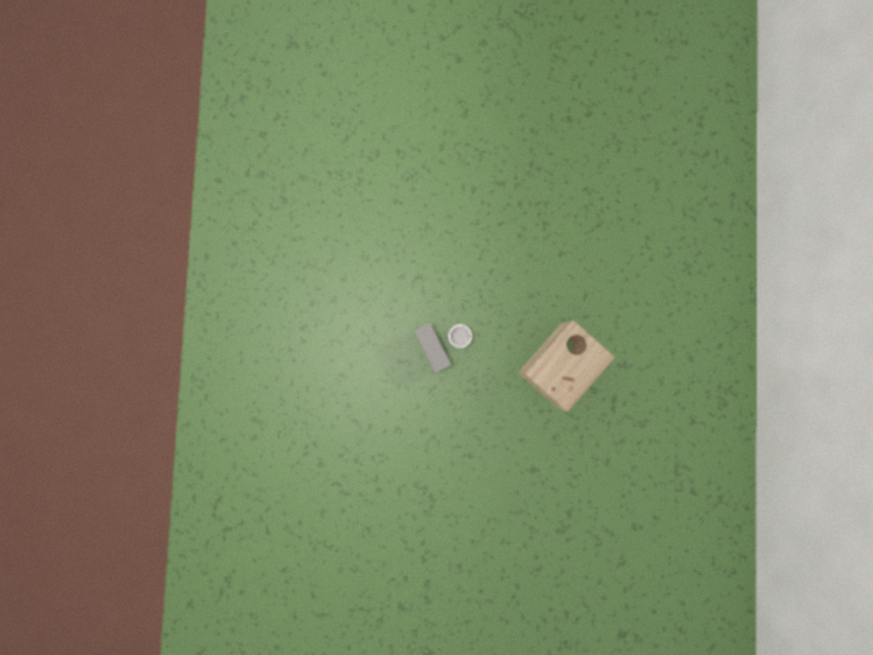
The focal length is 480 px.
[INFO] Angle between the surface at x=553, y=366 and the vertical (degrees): 90°
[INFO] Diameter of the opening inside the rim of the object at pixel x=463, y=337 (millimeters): 32 mm
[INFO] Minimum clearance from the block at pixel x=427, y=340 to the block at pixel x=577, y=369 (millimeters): 113 mm
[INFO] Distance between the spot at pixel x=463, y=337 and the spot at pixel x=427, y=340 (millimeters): 69 mm
